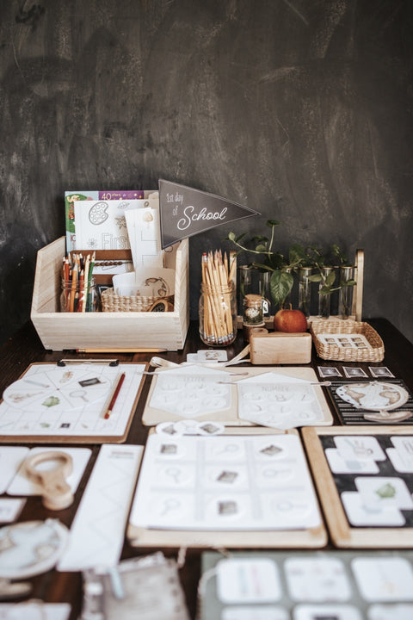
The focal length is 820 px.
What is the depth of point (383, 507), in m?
1.191
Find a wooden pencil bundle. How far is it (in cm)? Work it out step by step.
Position in the image: (218, 299)
Opposite edges: (217, 250), (218, 344)
Size in pixels = sqrt((218 - 217)^2 + (344 - 250)^2) = 94 px
True size: about 19.3 cm
Depth = focal length * true size / size in pixels = 820 * 19.3 / 94 = 168.4 cm
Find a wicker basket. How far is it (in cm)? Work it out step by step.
Position in the image: (350, 351)
Opposite edges: (311, 331), (384, 350)
Size in pixels = sqrt((384 - 311)^2 + (350 - 331)^2) = 75 px
True size: about 15.1 cm
Depth = focal length * true size / size in pixels = 820 * 15.1 / 75 = 165.1 cm
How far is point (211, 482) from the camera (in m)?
1.229
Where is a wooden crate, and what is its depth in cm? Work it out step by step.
Position in the image: (111, 321)
Opposite edges: (32, 306), (188, 318)
Size in pixels = sqrt((188 - 32)^2 + (318 - 306)^2) = 156 px
True size: about 31.8 cm
Depth = focal length * true size / size in pixels = 820 * 31.8 / 156 = 167.2 cm
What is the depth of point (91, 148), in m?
1.835
